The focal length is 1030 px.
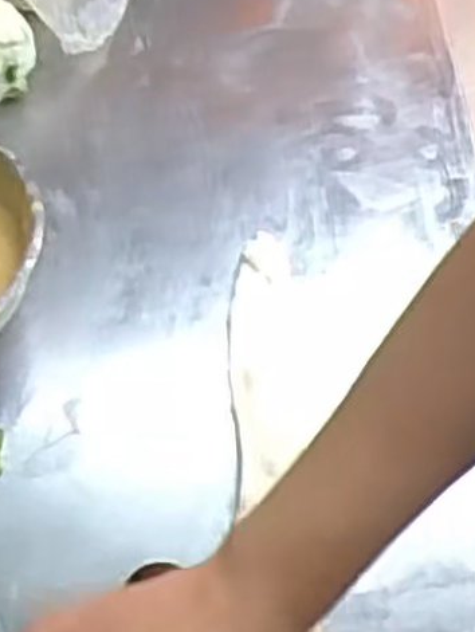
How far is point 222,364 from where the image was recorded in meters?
0.61

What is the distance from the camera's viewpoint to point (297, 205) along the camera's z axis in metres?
0.67

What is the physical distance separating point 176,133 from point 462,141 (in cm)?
18.7

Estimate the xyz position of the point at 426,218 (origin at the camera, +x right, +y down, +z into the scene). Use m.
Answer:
(0.116, -0.059, 0.663)

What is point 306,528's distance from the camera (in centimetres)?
41.3

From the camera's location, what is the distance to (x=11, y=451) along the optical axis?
0.58 metres

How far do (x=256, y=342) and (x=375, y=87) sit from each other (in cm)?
22.2

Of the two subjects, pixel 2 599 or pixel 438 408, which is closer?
pixel 438 408

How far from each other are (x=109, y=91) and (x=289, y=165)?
0.488 ft

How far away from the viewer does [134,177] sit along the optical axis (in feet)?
2.26

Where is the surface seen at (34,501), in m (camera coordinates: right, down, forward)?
(-0.112, 0.102, 0.557)

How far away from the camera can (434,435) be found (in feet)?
1.31

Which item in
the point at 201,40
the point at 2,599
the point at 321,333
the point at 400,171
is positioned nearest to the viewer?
the point at 2,599

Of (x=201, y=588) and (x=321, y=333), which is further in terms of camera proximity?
(x=321, y=333)

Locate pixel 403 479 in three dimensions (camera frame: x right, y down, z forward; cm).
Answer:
(6.5, 6.5, 40.6)

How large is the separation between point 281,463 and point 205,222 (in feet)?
0.60

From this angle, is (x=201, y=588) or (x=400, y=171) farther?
(x=400, y=171)

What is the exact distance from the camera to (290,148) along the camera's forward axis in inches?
27.71

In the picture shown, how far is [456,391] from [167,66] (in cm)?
43.1

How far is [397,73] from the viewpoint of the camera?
0.74m

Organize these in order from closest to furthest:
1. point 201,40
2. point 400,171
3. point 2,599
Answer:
point 2,599 < point 400,171 < point 201,40

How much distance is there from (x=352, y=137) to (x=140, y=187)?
0.475 feet

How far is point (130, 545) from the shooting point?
549 mm
